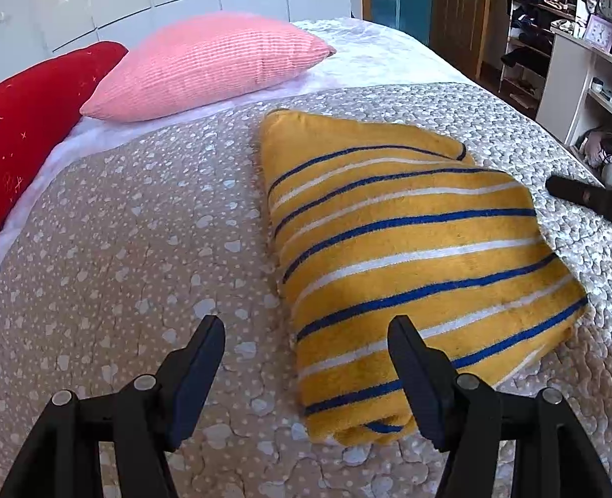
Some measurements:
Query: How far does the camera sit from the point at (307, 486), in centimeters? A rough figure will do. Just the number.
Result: 14
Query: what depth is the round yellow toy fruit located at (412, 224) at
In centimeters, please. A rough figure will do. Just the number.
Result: Not in the image.
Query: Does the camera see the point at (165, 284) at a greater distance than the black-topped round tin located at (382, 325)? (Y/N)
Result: No black-topped round tin in view.
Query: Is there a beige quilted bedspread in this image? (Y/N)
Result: Y.
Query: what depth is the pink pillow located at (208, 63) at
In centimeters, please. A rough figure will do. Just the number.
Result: 40
